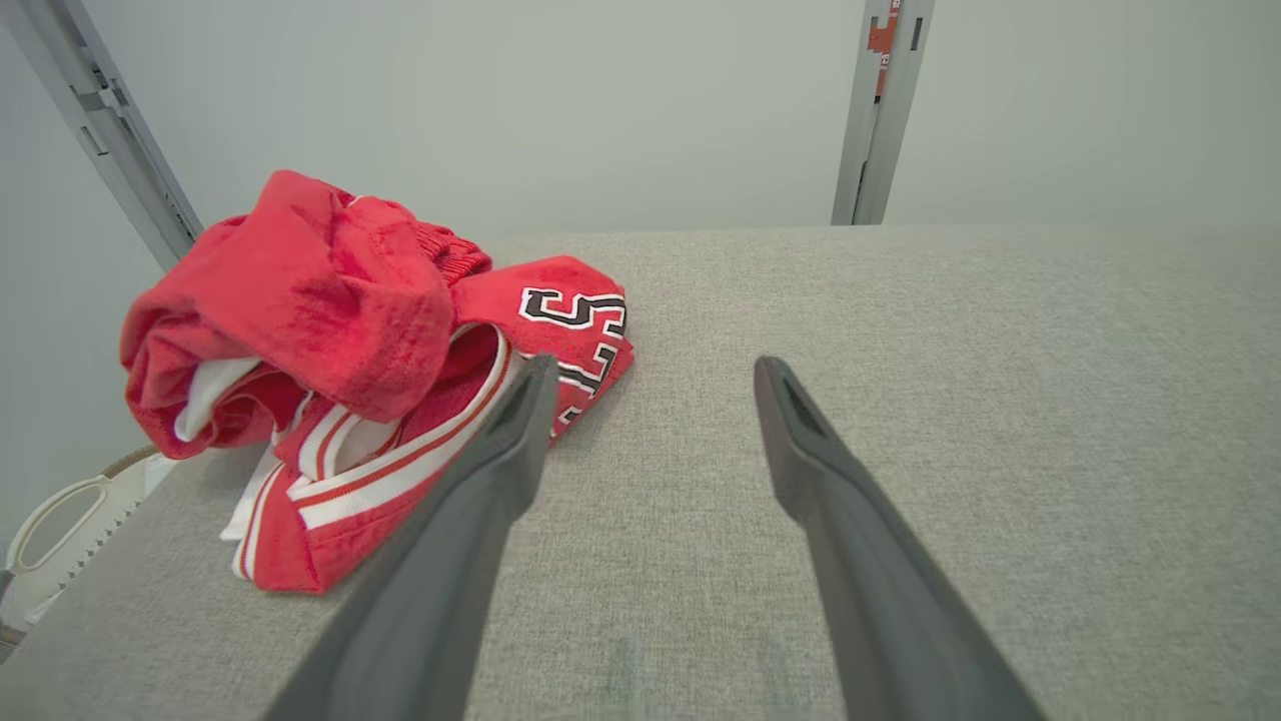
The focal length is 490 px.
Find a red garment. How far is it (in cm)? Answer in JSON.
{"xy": [317, 271], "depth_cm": 15.3}
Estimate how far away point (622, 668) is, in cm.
16.1
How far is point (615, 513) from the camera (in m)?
0.202
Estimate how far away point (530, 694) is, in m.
0.158
